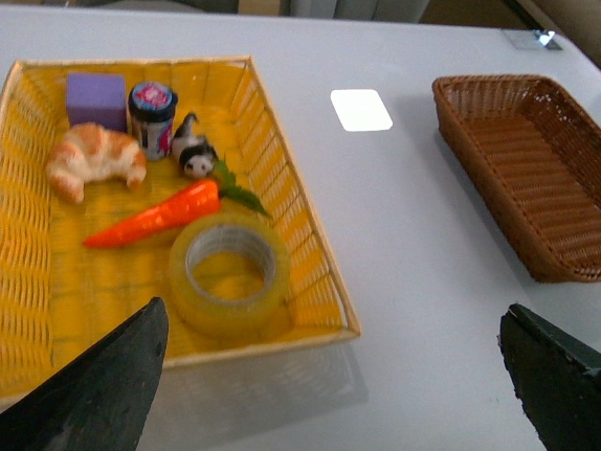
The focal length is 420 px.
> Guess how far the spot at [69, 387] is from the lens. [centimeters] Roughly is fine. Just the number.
7
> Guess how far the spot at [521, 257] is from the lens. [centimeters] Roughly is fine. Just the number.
51
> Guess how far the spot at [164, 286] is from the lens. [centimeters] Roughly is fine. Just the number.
39
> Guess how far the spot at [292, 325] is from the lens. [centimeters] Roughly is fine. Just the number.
39
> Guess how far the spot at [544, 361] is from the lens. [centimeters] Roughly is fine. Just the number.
8
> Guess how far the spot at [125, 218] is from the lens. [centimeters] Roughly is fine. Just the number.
42
